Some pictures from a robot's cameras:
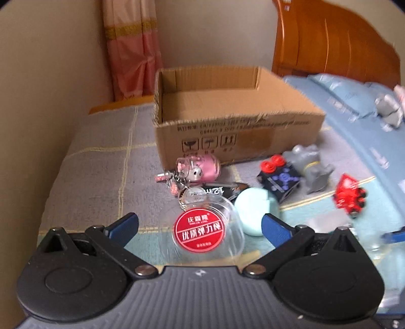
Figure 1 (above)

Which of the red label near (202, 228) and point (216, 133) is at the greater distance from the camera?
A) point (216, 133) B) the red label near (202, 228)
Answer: A
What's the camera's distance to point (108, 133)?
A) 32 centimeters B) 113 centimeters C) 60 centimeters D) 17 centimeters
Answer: A
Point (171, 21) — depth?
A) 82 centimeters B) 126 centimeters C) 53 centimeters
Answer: A
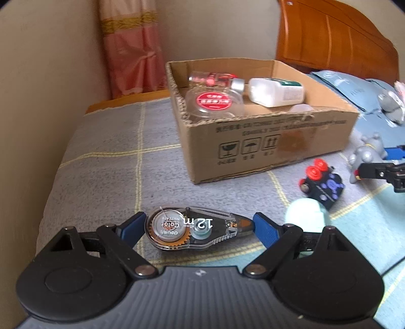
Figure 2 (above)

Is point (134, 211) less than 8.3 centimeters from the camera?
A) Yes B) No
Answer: B
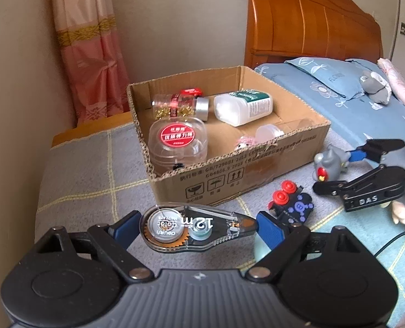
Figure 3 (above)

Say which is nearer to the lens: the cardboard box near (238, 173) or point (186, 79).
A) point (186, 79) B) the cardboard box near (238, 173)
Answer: B
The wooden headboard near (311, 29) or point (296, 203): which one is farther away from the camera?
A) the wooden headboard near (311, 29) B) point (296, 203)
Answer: A
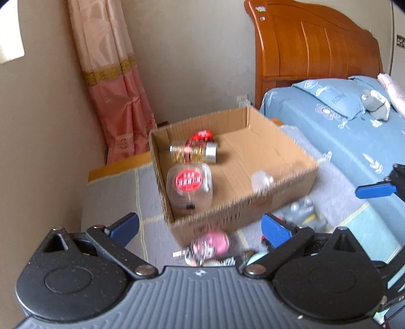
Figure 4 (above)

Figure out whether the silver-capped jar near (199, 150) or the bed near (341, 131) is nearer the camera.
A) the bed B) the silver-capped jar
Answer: B
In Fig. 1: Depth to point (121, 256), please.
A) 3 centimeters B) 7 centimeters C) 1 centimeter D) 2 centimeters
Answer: B
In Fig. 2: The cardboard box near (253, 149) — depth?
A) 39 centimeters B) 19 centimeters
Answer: B
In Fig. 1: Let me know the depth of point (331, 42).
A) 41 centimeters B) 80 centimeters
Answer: B
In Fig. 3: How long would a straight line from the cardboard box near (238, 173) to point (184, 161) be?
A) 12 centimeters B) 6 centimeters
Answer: B
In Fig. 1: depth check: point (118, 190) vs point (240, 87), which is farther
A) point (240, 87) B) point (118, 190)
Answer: A
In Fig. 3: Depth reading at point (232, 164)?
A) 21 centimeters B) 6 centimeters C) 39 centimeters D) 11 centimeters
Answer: A
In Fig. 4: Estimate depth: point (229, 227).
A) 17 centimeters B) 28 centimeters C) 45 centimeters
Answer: B
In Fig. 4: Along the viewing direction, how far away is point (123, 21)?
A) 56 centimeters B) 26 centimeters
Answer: A
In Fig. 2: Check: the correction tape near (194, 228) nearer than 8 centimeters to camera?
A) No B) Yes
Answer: A
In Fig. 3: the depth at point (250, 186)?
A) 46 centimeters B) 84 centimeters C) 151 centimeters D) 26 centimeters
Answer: D
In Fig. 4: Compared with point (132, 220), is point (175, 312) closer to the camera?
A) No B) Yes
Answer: B
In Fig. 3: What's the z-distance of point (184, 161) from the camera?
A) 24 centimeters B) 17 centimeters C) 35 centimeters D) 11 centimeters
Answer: A
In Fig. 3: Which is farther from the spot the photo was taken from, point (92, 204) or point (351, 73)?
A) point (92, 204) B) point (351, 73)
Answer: B
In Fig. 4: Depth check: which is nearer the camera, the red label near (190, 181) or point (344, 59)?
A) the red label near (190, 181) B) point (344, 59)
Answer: A
